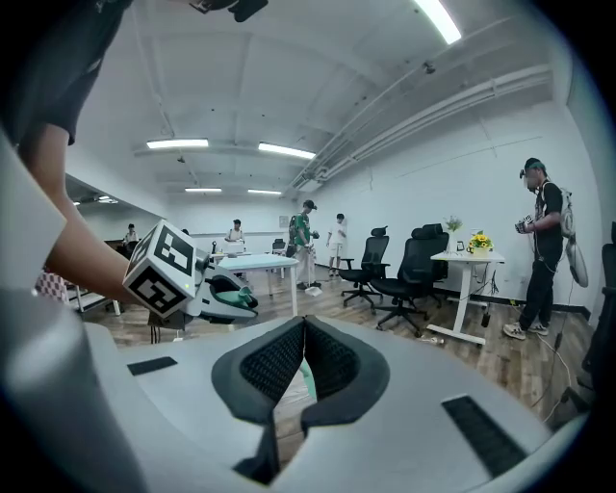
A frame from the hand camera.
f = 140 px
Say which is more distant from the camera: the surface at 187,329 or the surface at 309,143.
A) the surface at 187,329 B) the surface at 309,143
B
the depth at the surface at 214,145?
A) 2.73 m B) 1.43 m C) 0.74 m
A
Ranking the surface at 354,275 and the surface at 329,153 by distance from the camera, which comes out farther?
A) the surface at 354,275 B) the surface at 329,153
B
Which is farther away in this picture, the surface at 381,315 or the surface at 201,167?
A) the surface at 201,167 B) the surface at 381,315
A
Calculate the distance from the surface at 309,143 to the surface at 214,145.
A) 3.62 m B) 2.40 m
B
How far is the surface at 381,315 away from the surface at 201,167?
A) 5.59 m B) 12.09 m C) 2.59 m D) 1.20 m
A
